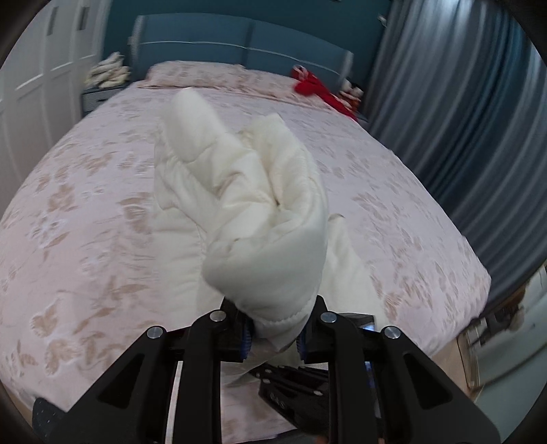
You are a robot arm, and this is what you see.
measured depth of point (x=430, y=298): 38.7 cm.
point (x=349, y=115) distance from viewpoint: 144.3 cm.
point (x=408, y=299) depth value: 37.1 cm.
